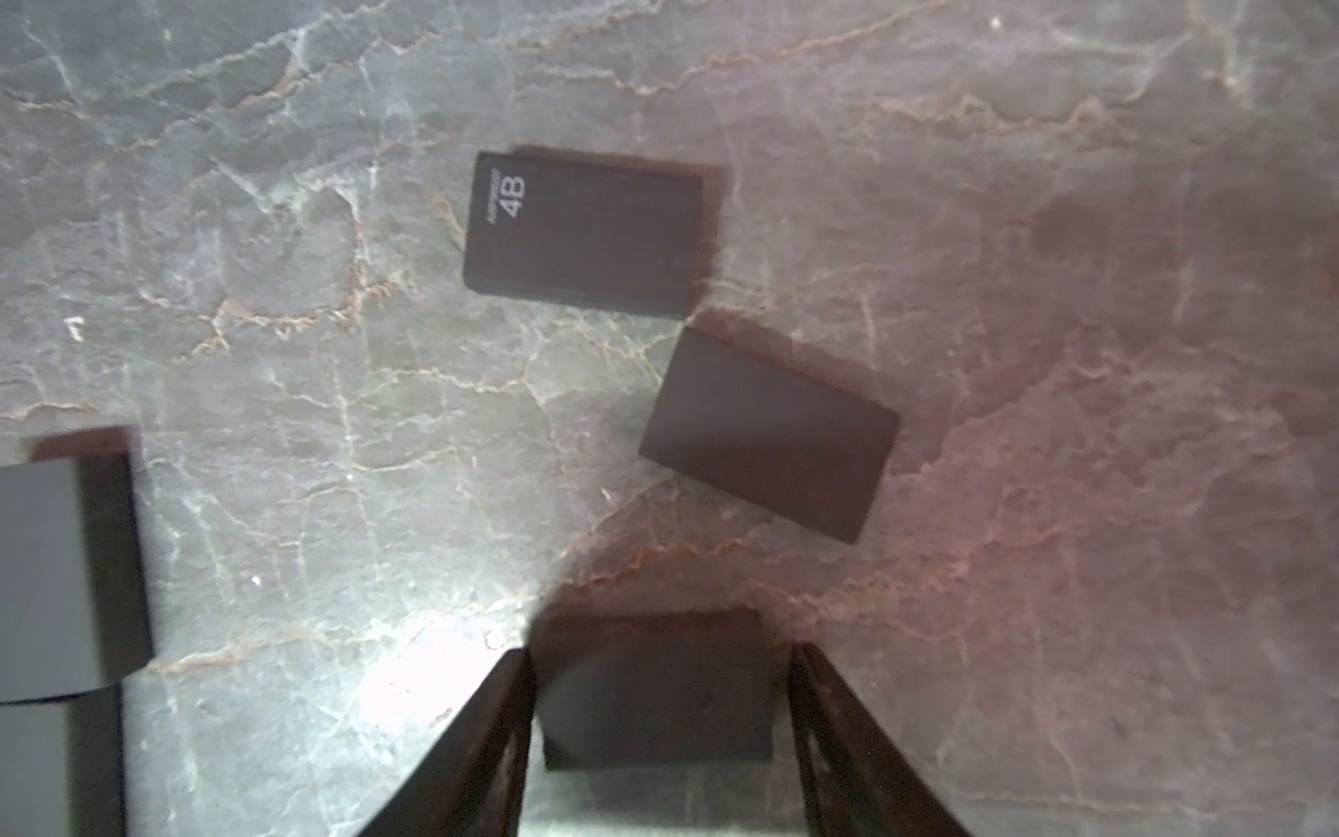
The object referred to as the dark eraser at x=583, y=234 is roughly 4.4 centimeters long.
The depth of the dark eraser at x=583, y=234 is 9.0 centimeters.
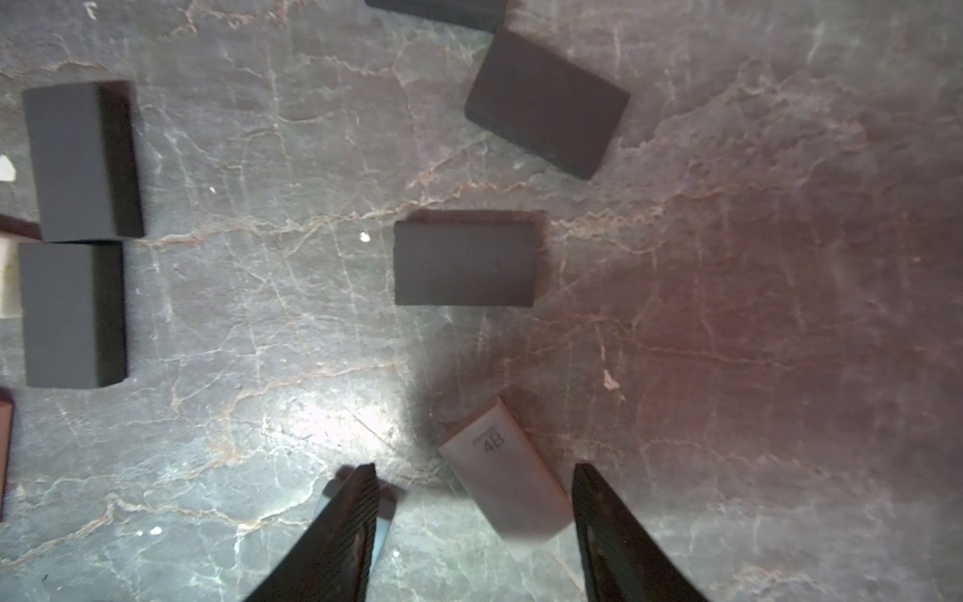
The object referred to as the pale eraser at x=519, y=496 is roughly 4.5 centimeters long.
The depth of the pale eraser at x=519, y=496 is 11.0 centimeters.
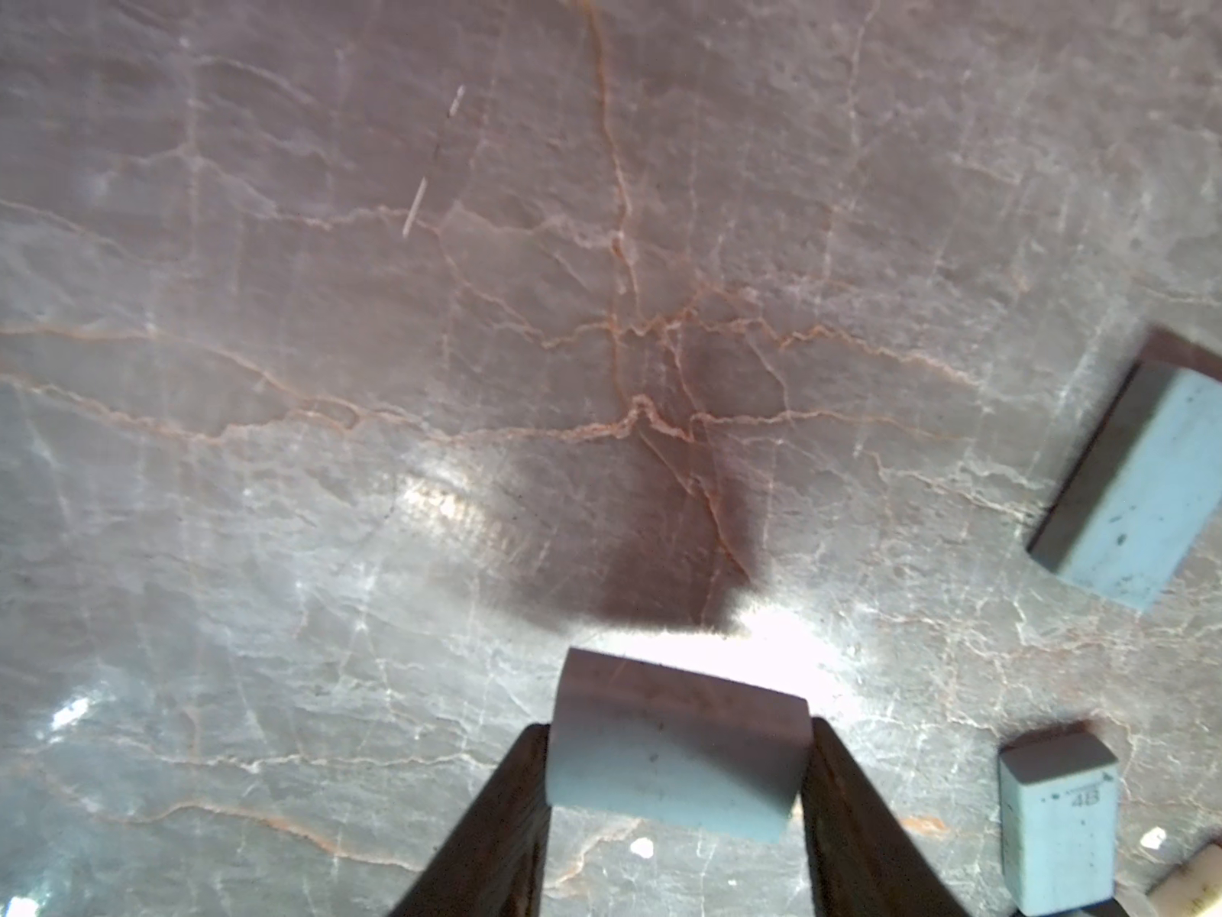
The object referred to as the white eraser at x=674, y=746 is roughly 4.3 centimeters long.
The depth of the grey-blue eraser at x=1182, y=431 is 9.9 centimeters.
